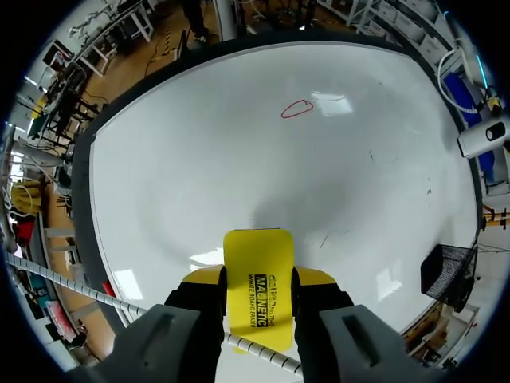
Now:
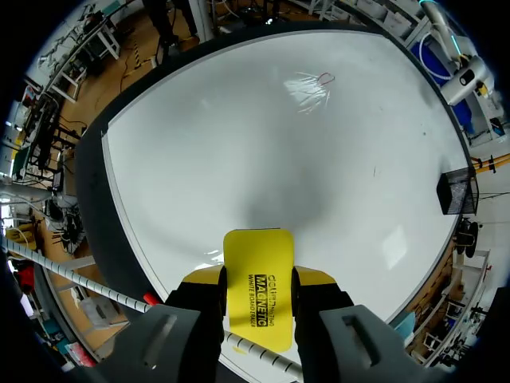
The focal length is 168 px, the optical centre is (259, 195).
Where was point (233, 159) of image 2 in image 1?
[165, 201]
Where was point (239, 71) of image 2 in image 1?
[199, 97]
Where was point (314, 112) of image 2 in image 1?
[260, 158]
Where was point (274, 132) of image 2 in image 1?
[206, 179]
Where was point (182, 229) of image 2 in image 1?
[127, 246]
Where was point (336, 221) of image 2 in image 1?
hidden
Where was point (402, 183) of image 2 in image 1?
[365, 260]
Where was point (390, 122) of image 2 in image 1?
[379, 175]
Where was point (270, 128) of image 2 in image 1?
[203, 173]
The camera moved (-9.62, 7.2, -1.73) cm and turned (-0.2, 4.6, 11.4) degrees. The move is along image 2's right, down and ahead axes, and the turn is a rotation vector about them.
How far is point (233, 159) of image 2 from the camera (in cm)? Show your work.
Same point in image 1: (165, 201)
Lens distortion: too large to triangulate
Depth by eye ≈ 19.2 cm
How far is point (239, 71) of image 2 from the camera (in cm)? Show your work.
Same point in image 1: (199, 97)
Lens distortion: too large to triangulate
Depth by eye ≈ 20.6 cm
